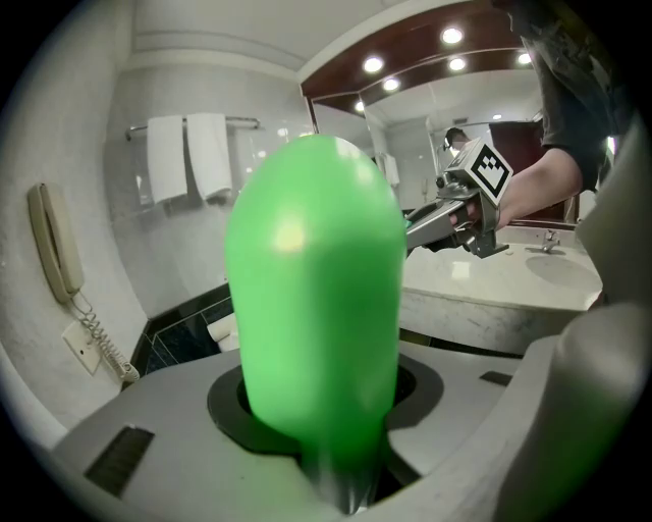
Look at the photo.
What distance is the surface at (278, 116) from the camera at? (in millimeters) 715 mm.
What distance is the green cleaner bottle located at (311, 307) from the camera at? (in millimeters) 47 mm.
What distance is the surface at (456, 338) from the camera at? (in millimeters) 428 mm.
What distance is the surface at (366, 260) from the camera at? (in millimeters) 50 mm.
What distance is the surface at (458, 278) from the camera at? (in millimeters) 461 mm.
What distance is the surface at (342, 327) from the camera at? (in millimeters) 48 mm.
